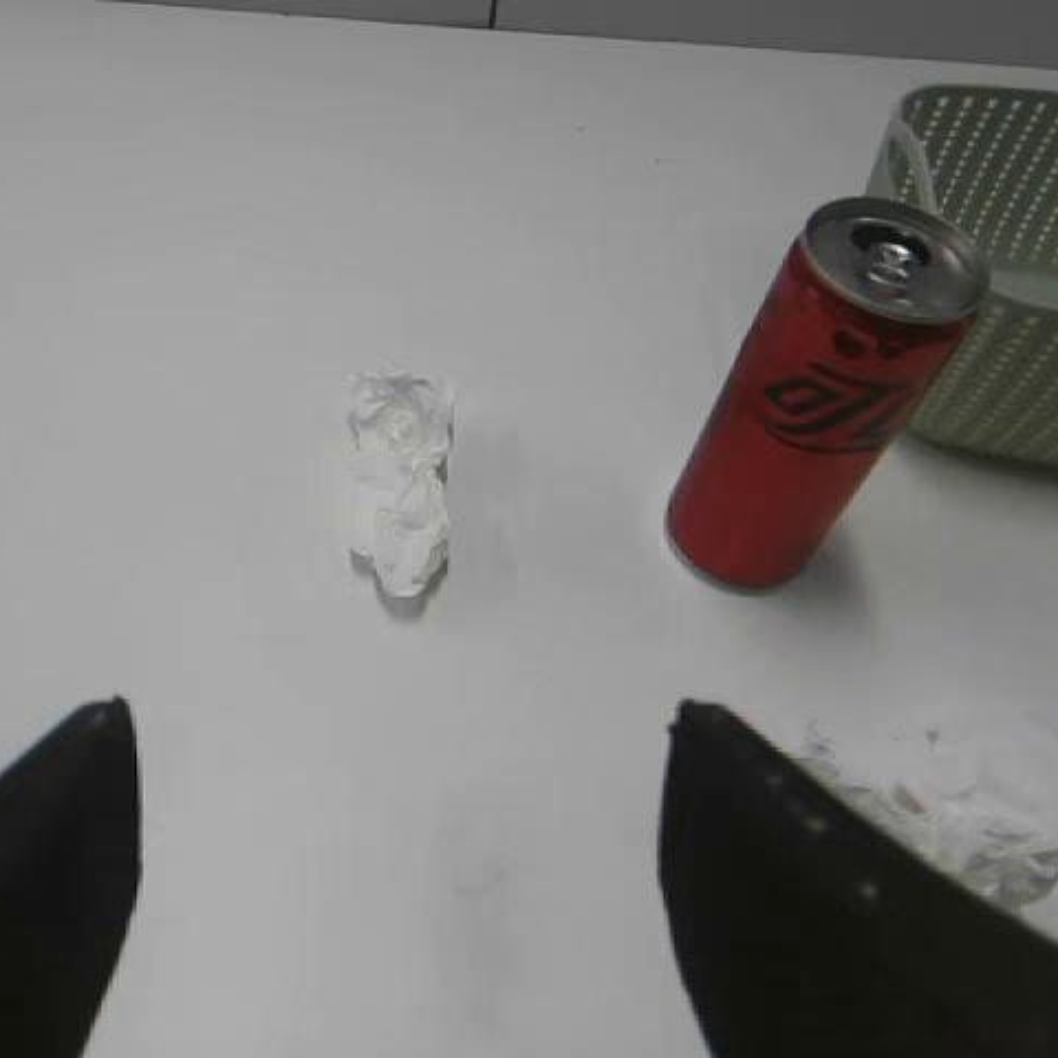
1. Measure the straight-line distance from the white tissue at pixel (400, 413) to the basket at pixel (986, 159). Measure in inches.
11.8 inches
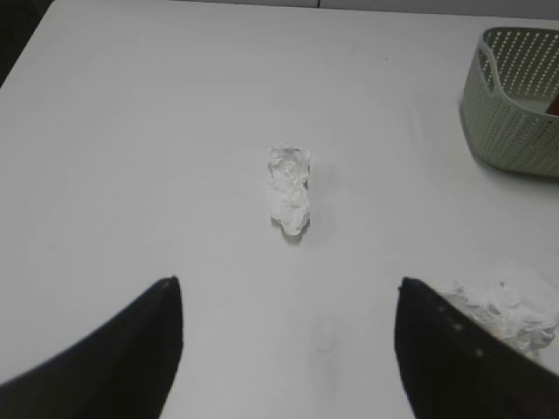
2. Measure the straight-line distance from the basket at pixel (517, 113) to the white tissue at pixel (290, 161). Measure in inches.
8.3 inches
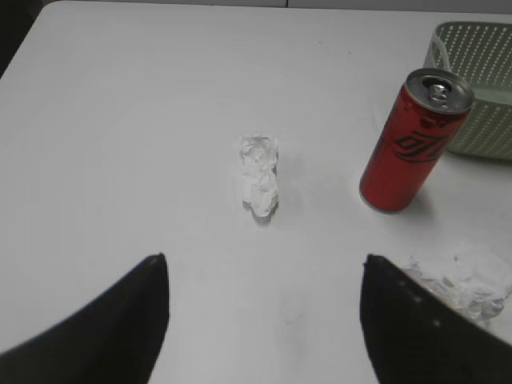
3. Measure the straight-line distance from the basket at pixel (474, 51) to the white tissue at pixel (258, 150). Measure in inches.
12.1 inches
